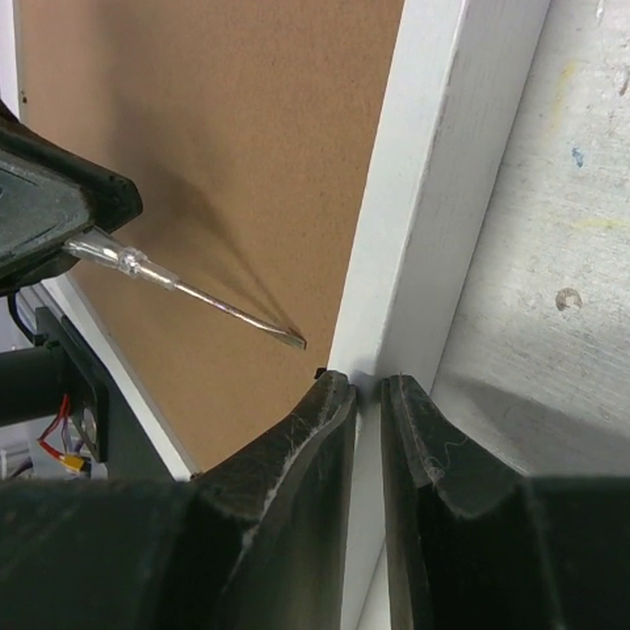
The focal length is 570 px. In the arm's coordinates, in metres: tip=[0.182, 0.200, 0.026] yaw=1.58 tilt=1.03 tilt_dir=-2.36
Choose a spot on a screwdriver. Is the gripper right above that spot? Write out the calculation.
Screwdriver: pixel (91, 246)
Where the gripper would land: (367, 384)
Offset right in the image ≈ -0.108 m
Offset up in the image ≈ 0.030 m
Image right, in the arm's axes = (cos(yaw), sin(yaw)) = (cos(1.58), sin(1.58)) = (-0.009, 1.000)
Image up, in the arm's axes = (-sin(yaw), cos(yaw)) = (-1.000, -0.009)
Move = offset right × image right + offset up × image up = -0.108 × (-0.009, 1.000) + 0.030 × (-1.000, -0.009) = (-0.029, -0.108) m
Target = tip + move = (0.182, 0.200) + (-0.029, -0.108) = (0.153, 0.092) m
Length of the move = √((-0.029)² + (-0.108)²) = 0.112 m
Lined up (within 0.02 m)? 0.112 ≥ 0.02, so no
